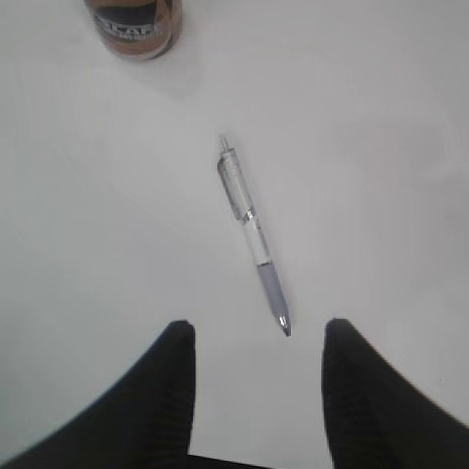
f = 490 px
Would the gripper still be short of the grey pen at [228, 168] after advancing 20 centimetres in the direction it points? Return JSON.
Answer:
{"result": true}
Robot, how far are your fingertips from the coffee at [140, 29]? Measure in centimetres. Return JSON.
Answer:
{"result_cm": 22.7}
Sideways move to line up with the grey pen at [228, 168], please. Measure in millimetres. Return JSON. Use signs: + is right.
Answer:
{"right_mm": -20}
